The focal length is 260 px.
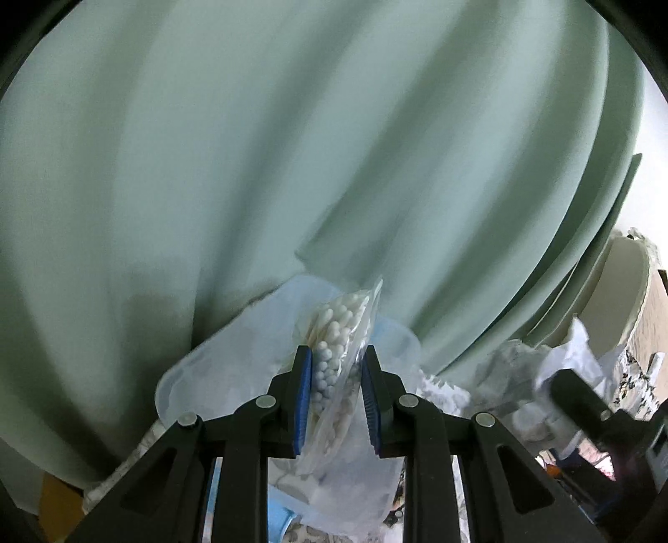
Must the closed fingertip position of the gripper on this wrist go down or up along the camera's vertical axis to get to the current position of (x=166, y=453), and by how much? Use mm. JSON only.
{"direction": "down", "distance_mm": 18}

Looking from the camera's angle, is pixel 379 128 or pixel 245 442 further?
pixel 379 128

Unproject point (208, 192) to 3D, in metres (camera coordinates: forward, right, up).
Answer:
(0.297, -0.167, 0.125)

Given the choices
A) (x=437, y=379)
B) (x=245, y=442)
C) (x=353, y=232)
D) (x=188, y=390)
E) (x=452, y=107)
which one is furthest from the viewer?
(x=437, y=379)

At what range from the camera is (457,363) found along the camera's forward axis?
522mm

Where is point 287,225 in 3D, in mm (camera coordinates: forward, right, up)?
(419, -77, 101)

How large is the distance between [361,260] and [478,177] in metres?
0.258

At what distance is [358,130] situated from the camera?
34.8 cm

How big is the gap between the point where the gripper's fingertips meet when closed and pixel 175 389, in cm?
14.5

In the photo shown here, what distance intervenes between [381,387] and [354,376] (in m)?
0.026

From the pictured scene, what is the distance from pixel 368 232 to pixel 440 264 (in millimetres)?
151

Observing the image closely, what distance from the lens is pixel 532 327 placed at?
0.430 metres

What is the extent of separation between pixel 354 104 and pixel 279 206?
0.656 ft

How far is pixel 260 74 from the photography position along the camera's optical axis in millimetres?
233

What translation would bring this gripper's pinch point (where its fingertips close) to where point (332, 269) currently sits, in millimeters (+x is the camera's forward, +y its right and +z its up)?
(363, -2, 67)

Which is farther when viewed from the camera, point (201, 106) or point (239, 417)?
point (201, 106)

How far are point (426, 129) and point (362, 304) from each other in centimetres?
33.9

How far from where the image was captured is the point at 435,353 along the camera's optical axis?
0.519 meters

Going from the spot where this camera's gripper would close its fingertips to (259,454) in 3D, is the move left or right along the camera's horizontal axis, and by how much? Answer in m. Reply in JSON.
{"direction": "left", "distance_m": 0.020}

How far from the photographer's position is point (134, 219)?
8.83 inches

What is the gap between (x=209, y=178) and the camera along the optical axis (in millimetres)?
285

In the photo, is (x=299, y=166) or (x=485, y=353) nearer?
(x=299, y=166)

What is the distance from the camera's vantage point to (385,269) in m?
0.449

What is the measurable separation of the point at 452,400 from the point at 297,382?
0.577 metres

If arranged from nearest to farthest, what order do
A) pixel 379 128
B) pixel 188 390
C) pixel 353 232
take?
pixel 188 390
pixel 379 128
pixel 353 232

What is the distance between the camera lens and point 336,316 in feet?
0.416

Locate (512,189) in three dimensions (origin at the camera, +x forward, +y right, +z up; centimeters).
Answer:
(35.4, 32.2, 17.3)
